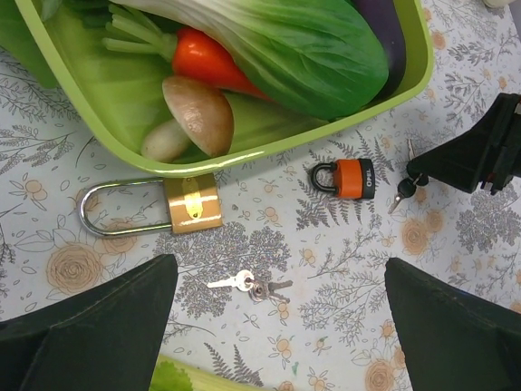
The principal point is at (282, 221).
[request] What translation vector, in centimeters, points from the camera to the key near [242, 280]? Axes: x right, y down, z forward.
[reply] (-3.9, 5.7, 33.9)
